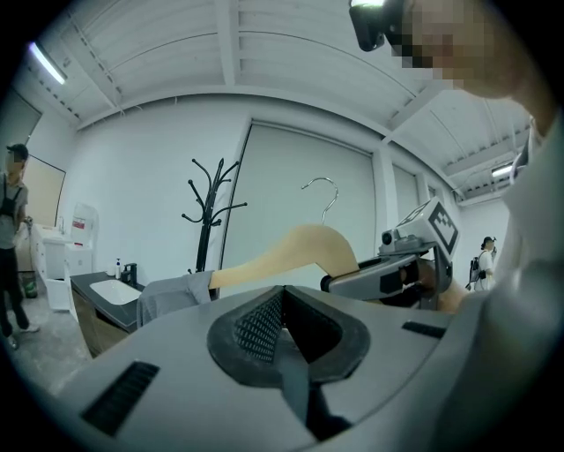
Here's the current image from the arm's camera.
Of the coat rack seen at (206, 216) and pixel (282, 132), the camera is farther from pixel (282, 132).
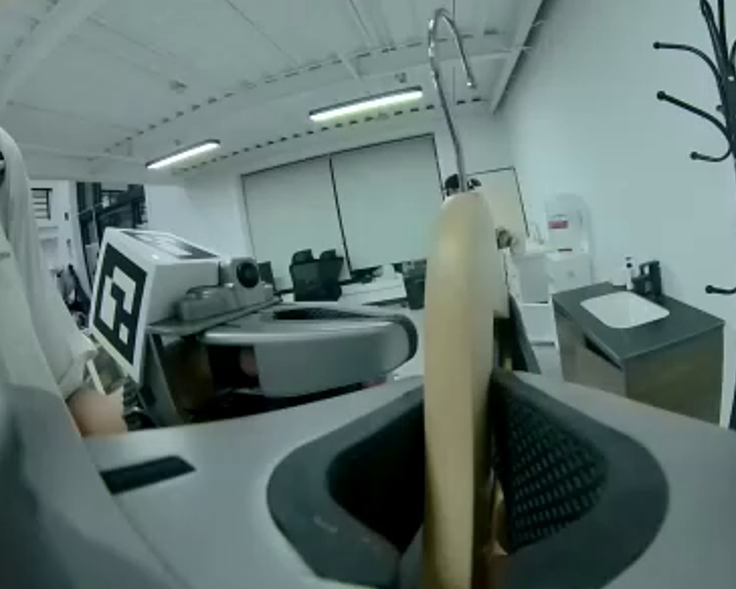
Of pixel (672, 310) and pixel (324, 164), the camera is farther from pixel (324, 164).
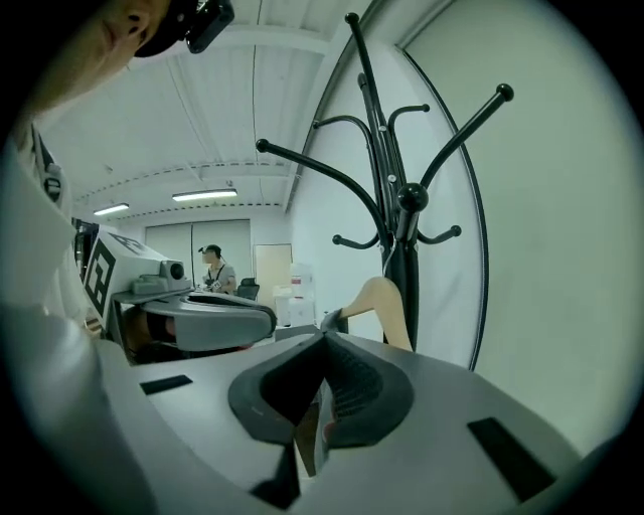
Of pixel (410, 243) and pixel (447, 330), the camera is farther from pixel (447, 330).
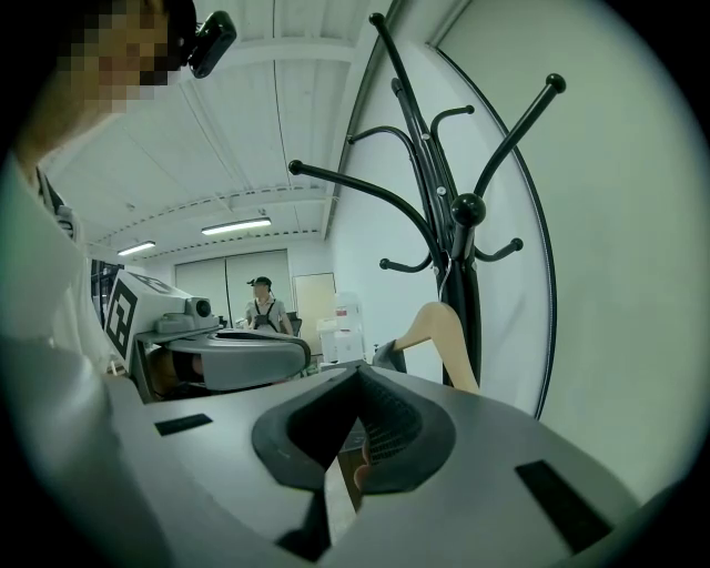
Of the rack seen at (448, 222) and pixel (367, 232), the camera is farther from pixel (367, 232).
